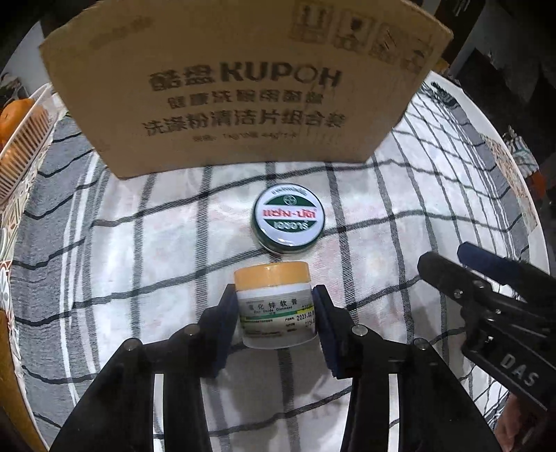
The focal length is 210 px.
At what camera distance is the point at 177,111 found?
0.327ft

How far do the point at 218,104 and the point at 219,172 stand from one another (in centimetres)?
6.4

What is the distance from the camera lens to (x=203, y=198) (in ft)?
0.501

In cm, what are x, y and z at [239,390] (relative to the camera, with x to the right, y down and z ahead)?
(-2.3, 9.9, 11.1)

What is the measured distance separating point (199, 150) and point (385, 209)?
0.515 ft

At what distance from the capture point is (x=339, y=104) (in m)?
0.109

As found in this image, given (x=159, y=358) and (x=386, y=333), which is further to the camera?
(x=386, y=333)

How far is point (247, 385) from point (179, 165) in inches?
6.59

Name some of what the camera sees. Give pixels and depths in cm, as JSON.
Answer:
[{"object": "flat green-and-white tin", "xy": [289, 217], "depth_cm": 13.4}, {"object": "small white ointment jar", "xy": [276, 309], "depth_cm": 9.1}]

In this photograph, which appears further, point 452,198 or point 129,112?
point 452,198

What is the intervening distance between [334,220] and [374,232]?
3.5cm

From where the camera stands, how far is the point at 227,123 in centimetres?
11.9

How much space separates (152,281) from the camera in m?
0.128

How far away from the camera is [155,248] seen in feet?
0.445

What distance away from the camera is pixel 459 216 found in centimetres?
18.0

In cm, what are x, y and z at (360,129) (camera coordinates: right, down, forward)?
(6.2, -7.8, 13.3)

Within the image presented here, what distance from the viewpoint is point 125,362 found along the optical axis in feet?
0.173
